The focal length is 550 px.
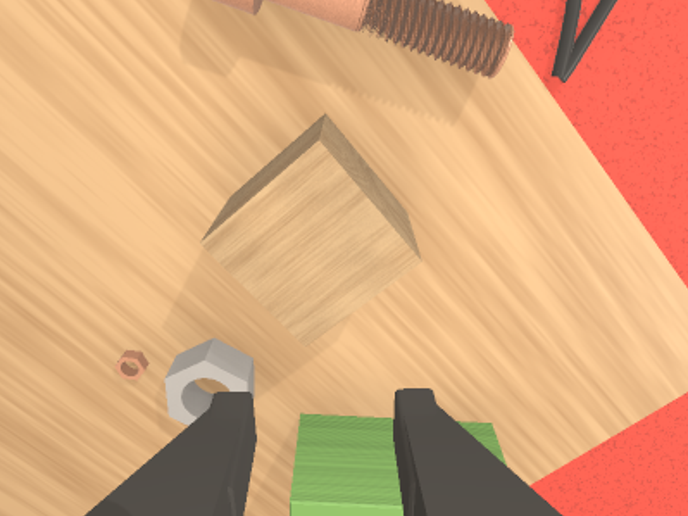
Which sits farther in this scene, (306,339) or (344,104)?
(344,104)

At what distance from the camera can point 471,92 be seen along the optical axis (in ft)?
0.743

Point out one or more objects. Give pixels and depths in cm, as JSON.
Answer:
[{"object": "cube", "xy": [314, 233], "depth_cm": 19.2}, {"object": "nut", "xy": [206, 364], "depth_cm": 25.5}, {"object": "block", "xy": [352, 494], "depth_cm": 24.1}, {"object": "bolt", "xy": [356, 4], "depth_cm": 19.1}]

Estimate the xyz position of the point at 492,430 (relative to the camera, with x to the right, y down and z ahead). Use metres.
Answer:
(0.078, 0.090, 0.285)

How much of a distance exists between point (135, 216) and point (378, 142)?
11.2 centimetres

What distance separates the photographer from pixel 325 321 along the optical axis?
0.673 ft

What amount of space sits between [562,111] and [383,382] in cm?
15.1

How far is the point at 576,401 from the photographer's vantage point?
0.286 m

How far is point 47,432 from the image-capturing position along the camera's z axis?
297mm

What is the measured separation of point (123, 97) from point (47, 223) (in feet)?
0.227

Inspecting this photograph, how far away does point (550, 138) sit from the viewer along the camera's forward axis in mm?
233

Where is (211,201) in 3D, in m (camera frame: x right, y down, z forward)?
(-0.058, -0.025, 0.245)

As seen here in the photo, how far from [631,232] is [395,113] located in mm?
120

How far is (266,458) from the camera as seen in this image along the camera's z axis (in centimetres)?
30.3

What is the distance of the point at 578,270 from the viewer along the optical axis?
0.257 metres

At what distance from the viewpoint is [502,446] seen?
298 millimetres
